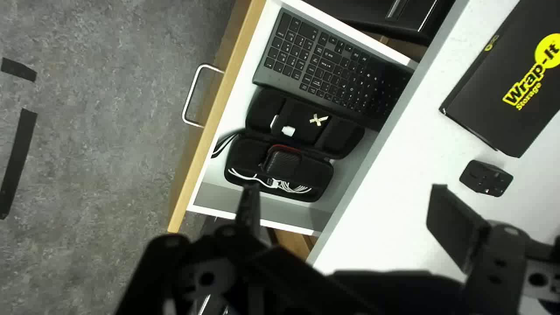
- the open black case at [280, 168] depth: 63.5 cm
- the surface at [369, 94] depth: 64.0 cm
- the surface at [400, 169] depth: 58.2 cm
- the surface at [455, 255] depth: 13.6 cm
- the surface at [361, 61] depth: 60.9 cm
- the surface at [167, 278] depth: 9.1 cm
